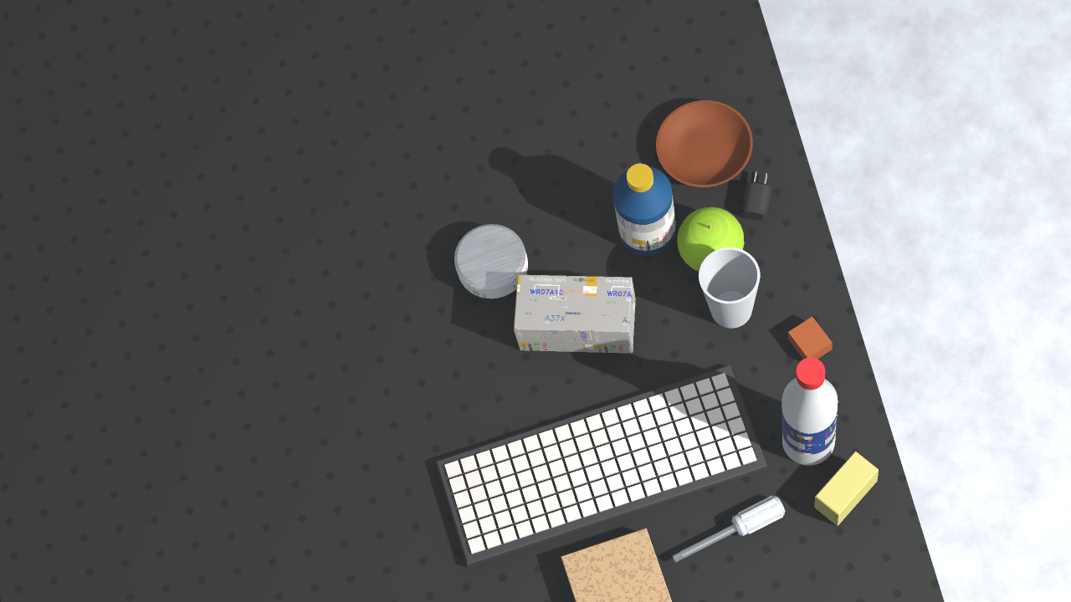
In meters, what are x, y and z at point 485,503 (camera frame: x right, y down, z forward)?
(-0.057, 0.231, 2.477)

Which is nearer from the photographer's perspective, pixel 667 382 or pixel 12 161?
pixel 667 382

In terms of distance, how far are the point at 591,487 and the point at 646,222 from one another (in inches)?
12.17

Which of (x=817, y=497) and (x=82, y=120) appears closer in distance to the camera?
(x=817, y=497)

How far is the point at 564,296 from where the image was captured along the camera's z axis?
2504 mm

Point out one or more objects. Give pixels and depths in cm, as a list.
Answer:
- cup [730,285]: 254.4 cm
- screwdriver [742,524]: 242.8 cm

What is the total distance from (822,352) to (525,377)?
0.346 m

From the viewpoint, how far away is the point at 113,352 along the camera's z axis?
2.615 metres

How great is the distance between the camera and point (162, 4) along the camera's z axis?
2.790 metres

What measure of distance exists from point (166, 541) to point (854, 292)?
4.042 ft

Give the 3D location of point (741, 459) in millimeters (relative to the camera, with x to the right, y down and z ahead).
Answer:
(233, 179, 2464)

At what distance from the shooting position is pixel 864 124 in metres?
3.399

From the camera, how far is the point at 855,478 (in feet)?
7.913

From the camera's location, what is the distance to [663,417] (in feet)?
8.178

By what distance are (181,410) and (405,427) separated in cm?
27.0

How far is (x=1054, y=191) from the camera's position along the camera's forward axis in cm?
332.3

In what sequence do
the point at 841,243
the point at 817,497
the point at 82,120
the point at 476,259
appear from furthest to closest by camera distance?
the point at 841,243 → the point at 82,120 → the point at 476,259 → the point at 817,497

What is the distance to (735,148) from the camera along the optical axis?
8.603ft
